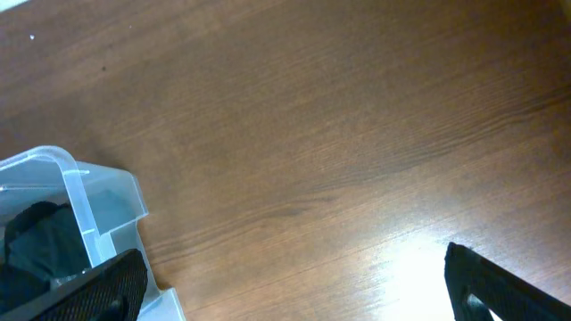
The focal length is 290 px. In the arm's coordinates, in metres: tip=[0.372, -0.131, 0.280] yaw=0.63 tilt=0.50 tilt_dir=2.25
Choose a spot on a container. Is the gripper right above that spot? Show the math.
Container: at (42, 174)
Spot straight below the gripper: (289, 201)
Offset right in the picture: about -0.264 m
Offset up in the picture: about 0.032 m
Picture right, in the arm's axes = (cos(yaw), sin(yaw)) = (cos(0.63), sin(0.63)) = (0.808, 0.589)
Picture up, in the arm's axes = (-sin(yaw), cos(yaw)) = (-0.589, 0.808)
Move = offset right * picture right + offset up * picture up = -0.264 * (0.808, 0.589) + 0.032 * (-0.589, 0.808) = (-0.232, -0.130) m
Target = tip + move = (0.372, -0.131) + (-0.232, -0.130) = (0.140, -0.261) m
Length of the move = sqrt((-0.232)^2 + (-0.130)^2) = 0.266 m
Lined up (within 0.02 m)? 0.266 >= 0.02, so no
